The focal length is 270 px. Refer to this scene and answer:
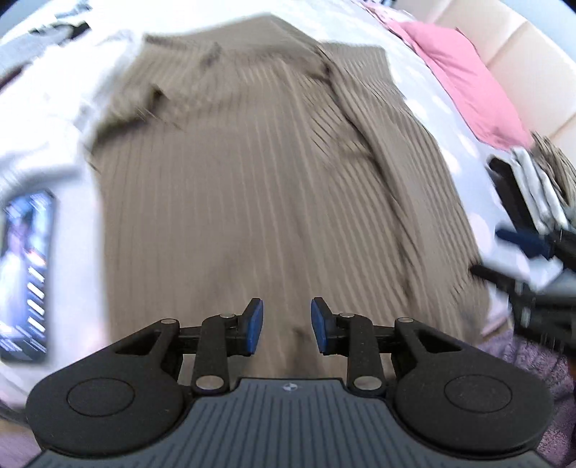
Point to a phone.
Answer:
(25, 274)

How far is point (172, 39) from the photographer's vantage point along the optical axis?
0.982 ft

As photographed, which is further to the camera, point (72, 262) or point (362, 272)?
point (362, 272)

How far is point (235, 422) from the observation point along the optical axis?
0.045 meters

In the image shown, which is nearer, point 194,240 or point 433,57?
point 194,240

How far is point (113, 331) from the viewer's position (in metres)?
0.158

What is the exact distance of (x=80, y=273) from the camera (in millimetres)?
165

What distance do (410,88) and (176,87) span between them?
53.4 centimetres

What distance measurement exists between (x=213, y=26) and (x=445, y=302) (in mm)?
604

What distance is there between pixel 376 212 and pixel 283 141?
0.125 meters

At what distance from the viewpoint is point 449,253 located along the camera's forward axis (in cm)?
30.3

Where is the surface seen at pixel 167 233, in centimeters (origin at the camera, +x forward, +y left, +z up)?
(20.2, 9.9, 0.3)

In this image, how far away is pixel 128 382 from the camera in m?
0.051

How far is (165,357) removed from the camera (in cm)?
6.9

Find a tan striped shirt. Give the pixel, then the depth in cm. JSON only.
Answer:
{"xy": [258, 187], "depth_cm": 24.4}

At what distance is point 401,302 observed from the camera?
0.247m

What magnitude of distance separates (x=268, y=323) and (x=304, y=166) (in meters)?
0.152

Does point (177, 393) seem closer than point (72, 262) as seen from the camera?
Yes

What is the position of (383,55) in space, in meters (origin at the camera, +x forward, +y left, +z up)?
(0.432, -0.190, 0.369)
